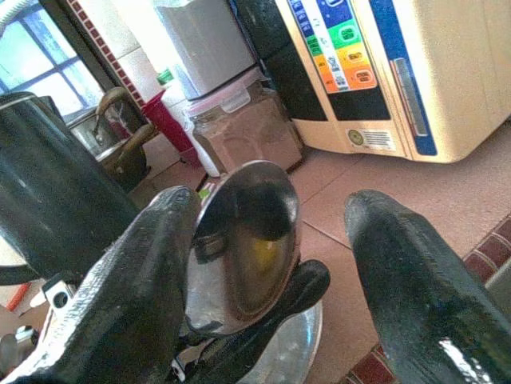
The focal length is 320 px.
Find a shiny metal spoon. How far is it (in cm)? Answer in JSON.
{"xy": [243, 244], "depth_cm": 12.6}
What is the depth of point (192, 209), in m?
0.097
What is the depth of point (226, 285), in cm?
11.7
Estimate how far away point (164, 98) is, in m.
0.549
